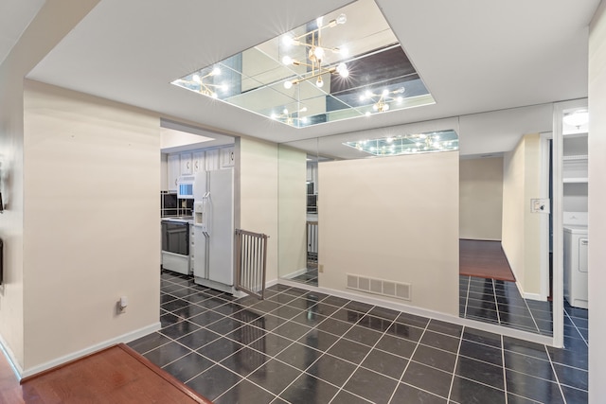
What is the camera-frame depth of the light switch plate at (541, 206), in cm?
354.1
